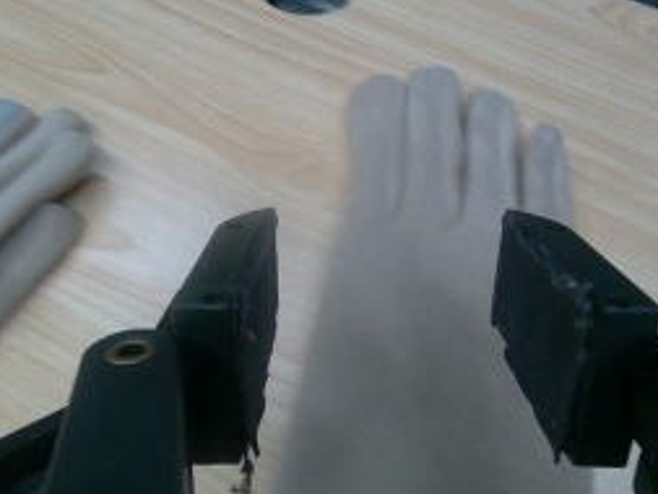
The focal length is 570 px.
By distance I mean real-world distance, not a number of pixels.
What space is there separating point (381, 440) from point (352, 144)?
4.54 inches

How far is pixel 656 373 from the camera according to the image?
0.233 feet

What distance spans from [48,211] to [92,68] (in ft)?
0.28

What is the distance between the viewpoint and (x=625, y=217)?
0.22 metres

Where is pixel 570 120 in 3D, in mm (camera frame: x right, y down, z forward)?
(105, -55, 243)

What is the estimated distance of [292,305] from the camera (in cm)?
19.1

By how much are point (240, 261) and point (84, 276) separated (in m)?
0.13

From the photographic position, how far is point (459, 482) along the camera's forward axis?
0.15 meters

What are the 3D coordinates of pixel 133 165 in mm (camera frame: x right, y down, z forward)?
(-75, -32, 218)

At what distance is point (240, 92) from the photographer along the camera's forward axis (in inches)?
9.49

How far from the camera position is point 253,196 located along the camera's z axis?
0.21 m

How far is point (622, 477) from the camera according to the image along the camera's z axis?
0.17 m

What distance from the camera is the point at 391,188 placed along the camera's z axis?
0.20 m

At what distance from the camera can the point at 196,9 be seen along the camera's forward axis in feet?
0.88

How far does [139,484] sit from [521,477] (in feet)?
0.43

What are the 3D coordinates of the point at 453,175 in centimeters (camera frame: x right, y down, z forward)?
(4.5, -2.6, 20.3)

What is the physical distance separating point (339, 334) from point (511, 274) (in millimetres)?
85

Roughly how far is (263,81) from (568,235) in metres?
0.18

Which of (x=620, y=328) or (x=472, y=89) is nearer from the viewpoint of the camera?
(x=620, y=328)

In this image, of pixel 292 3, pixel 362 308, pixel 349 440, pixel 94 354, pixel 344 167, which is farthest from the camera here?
pixel 292 3

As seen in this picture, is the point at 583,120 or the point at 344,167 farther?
the point at 583,120

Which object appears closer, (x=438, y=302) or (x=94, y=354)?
(x=94, y=354)

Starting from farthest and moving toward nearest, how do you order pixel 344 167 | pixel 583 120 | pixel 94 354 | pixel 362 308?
pixel 583 120
pixel 344 167
pixel 362 308
pixel 94 354
